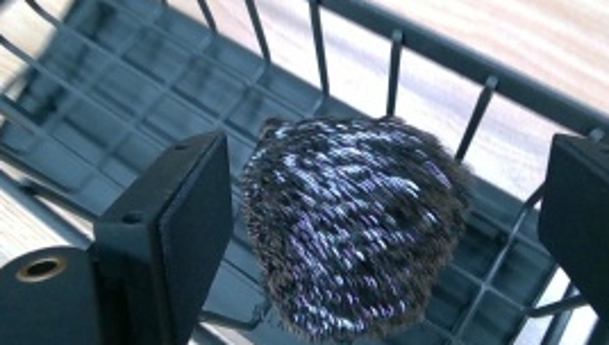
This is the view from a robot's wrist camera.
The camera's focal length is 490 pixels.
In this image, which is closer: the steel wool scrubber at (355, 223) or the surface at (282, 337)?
The steel wool scrubber at (355, 223)
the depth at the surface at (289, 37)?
24.7 centimetres
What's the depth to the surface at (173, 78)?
21.2 centimetres
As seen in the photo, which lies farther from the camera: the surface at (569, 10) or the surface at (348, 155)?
The surface at (569, 10)
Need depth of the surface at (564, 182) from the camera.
9.1 centimetres
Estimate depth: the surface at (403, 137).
11.5 centimetres
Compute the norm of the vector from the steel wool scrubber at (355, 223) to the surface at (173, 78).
13.3 centimetres
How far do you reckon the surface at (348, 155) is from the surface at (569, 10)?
19.1 centimetres
